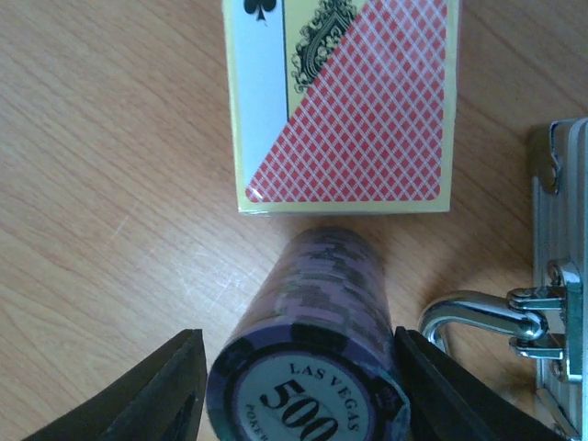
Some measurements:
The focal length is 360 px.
Query: Does the camera see point column 303, row 373 from a shorter distance than point column 476, row 324? True or false?
Result: True.
Query: What's the depth to point column 212, row 291?
Result: About 14.5 centimeters.
Query: Taking depth into account, what's the distance between point column 303, row 373 and point column 217, row 38?
Result: About 11.0 centimeters.
Query: Depth check: which is nearer the camera, point column 251, row 367 or point column 217, row 38?
Result: Point column 251, row 367.
